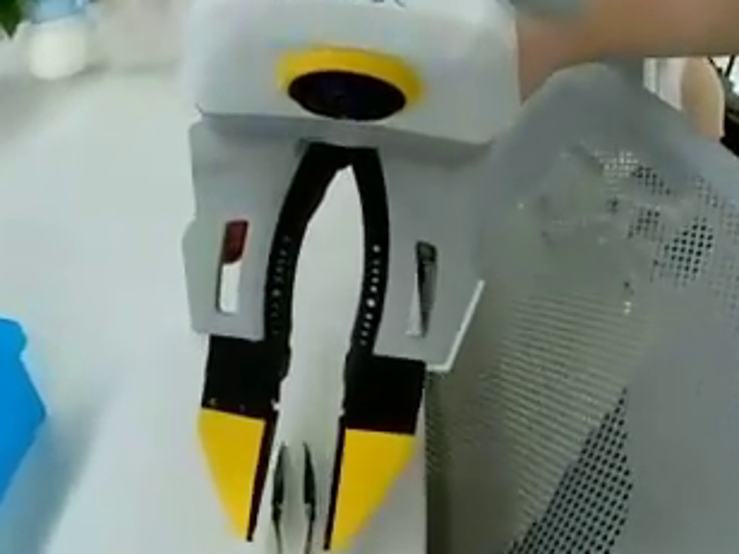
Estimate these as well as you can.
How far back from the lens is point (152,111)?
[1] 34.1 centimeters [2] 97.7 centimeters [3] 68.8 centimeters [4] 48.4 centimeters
4
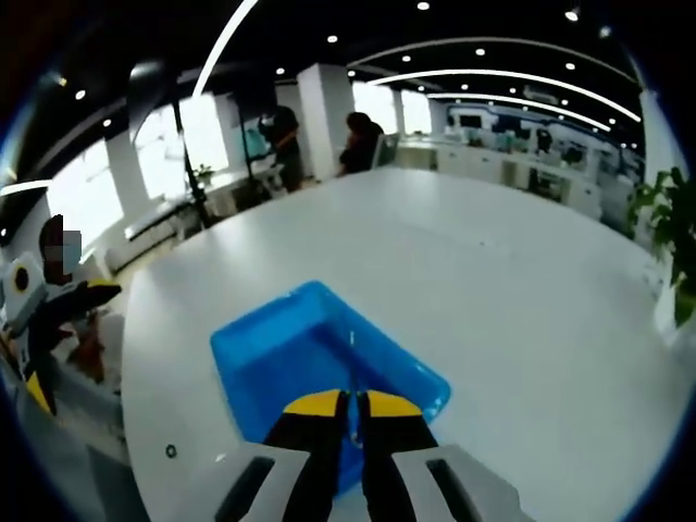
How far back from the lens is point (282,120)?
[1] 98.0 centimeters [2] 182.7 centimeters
2
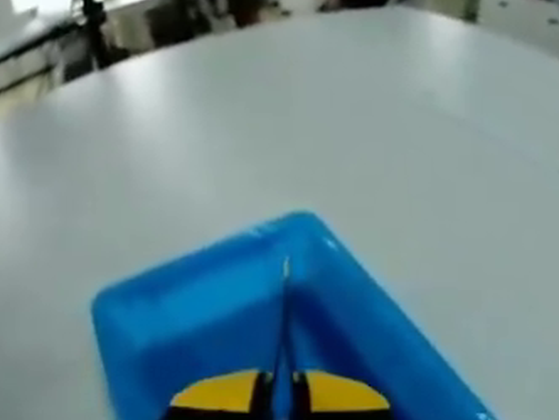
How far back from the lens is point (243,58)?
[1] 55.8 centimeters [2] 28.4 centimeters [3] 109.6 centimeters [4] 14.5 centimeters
1
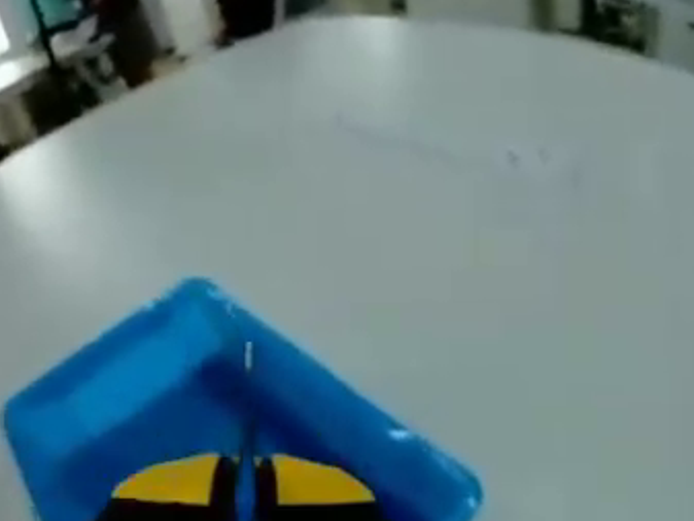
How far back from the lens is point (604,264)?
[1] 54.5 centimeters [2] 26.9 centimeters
2
